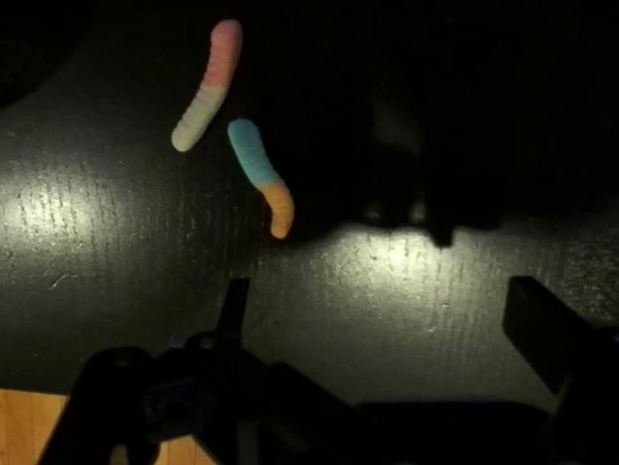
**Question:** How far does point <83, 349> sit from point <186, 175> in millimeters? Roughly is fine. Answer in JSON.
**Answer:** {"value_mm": 100}

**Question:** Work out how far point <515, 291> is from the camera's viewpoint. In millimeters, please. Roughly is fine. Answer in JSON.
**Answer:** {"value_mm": 156}

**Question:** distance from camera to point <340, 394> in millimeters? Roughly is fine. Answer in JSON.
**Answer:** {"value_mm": 228}

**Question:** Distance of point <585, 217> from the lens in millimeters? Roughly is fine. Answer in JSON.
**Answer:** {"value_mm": 207}

